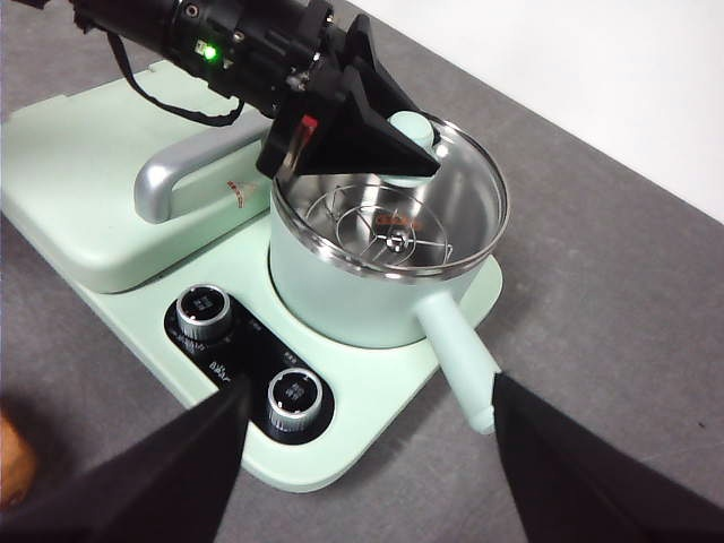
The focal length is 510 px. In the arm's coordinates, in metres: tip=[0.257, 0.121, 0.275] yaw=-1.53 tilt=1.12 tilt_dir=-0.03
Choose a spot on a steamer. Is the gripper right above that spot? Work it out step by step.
Steamer: at (341, 294)
Spot straight below the gripper: below the image
Gap right in the image: about 0.001 m
Gap up in the image: about 0.139 m
Image right, in the arm's axes = (cos(yaw), sin(yaw)) = (cos(-1.53), sin(-1.53)) = (0.041, -0.999)
Image up, in the arm's axes = (-sin(yaw), cos(yaw)) = (0.999, 0.041)
Move = gap right * image right + gap up * image up = 0.001 * (0.041, -0.999) + 0.139 * (0.999, 0.041) = (0.139, 0.005) m
New position = tip + move = (0.257, 0.121) + (0.139, 0.005) = (0.396, 0.126) m
Distance to move = sqrt(0.139^2 + 0.005^2) = 0.139 m
Lined up (within 0.02 m)? 0.139 >= 0.02, so no
